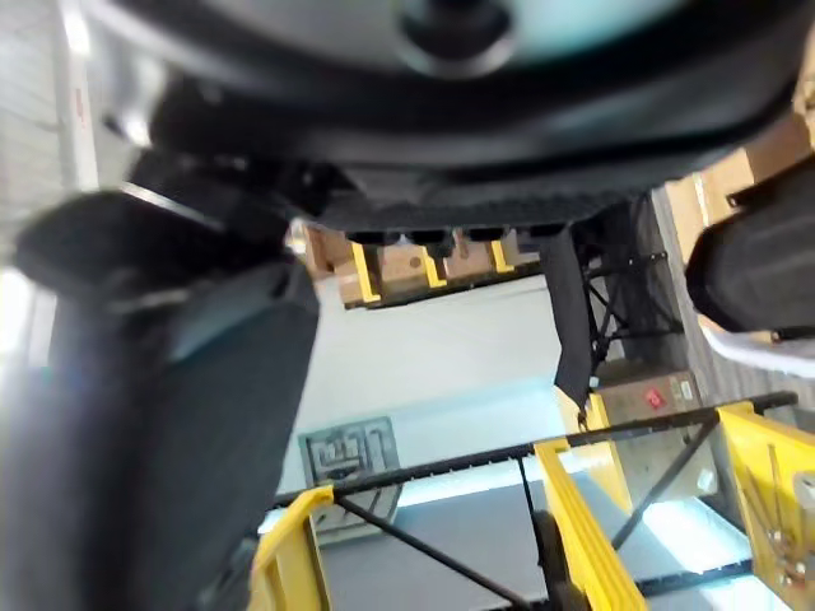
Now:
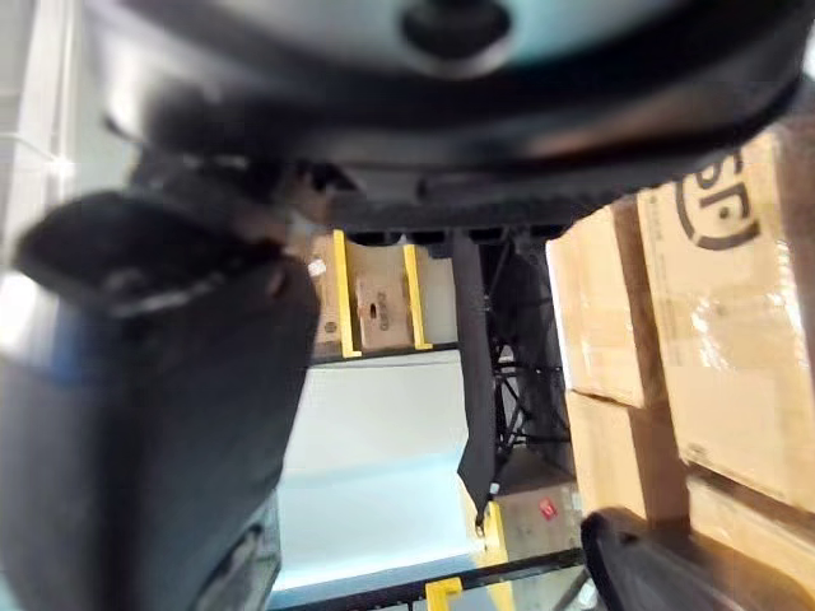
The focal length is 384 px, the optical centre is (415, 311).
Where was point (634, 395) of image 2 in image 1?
hidden
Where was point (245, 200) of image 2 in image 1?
on the gripper
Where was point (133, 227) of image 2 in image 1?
on the gripper
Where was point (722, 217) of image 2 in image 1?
out of view
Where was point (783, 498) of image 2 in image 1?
out of view
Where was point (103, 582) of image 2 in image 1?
on the gripper
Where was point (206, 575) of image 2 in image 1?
on the gripper
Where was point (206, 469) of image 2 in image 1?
on the gripper
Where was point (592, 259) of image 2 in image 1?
out of view
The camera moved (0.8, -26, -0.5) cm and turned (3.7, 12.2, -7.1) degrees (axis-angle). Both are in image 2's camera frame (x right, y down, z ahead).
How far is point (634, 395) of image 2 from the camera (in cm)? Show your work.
Same point in image 1: hidden, so can't triangulate
Depth ≈ 41.5 cm
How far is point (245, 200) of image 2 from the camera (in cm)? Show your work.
Same point in image 1: it moves with the camera, so can't triangulate
Depth ≈ 5.2 cm
